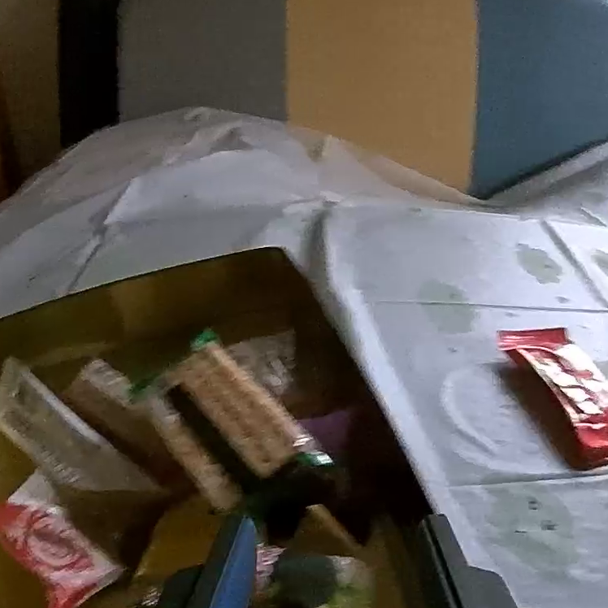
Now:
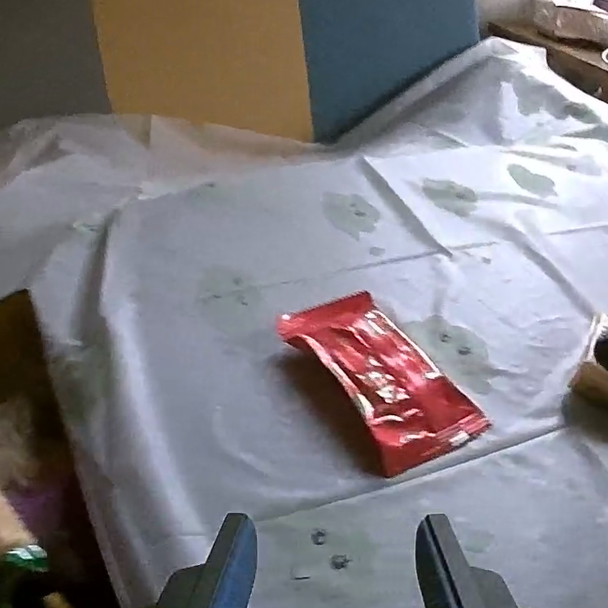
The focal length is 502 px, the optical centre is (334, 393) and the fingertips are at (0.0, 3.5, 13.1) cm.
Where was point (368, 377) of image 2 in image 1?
[571, 392]
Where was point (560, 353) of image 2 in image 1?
out of view
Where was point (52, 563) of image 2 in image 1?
[334, 473]
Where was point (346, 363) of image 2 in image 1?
[554, 378]
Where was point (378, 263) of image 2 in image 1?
[564, 309]
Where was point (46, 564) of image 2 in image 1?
[332, 472]
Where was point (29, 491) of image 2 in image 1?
[294, 414]
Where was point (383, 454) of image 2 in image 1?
[582, 451]
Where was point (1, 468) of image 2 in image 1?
[266, 387]
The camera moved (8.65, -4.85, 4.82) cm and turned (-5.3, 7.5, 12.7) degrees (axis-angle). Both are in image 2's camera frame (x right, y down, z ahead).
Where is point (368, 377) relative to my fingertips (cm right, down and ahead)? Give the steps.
Match in image 1: (571, 392)
Lens distortion: too large to triangulate
Depth by eye ~ 25.6 cm
Right of the camera = (x - centre x) * depth / focal length = (368 - 334) * 25.6 / 502 = 1.7 cm
Down from the camera = (y - centre y) * depth / focal length = (377 - 393) * 25.6 / 502 = -0.8 cm
Offset = (right, down, depth) - fingertips = (1.7, -0.8, 25.6) - (0.0, 3.5, 13.1) = (1.7, -4.3, 12.5) cm
Is that point where the fingertips would close? no
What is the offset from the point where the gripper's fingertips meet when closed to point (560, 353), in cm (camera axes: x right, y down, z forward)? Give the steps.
Match in image 1: out of view, so can't triangulate
Depth by eye ~ 28.4 cm
Right of the camera ~ 13.8 cm
Down from the camera ~ -2.4 cm
Offset = (right, down, depth) - fingertips = (13.8, -2.4, 28.4) - (0.0, 3.5, 13.1) = (13.8, -5.9, 15.3) cm
Is that point where the fingertips would close? no
